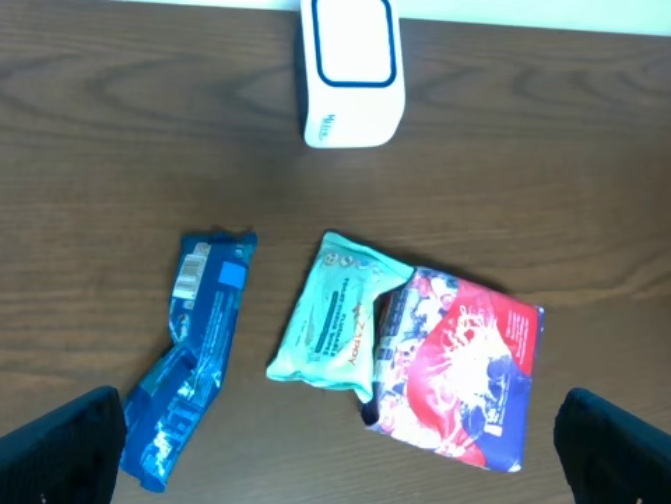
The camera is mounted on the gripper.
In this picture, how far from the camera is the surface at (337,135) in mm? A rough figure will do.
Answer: Around 407 millimetres.
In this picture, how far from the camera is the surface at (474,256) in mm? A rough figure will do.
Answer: Around 434 millimetres.
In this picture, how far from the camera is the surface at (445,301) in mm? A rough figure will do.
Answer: Around 348 millimetres.
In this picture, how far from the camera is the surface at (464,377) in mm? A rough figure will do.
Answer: Around 328 millimetres.
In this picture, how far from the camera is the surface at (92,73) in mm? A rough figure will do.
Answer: Around 398 millimetres.
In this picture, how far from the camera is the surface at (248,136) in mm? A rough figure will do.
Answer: Around 416 millimetres.
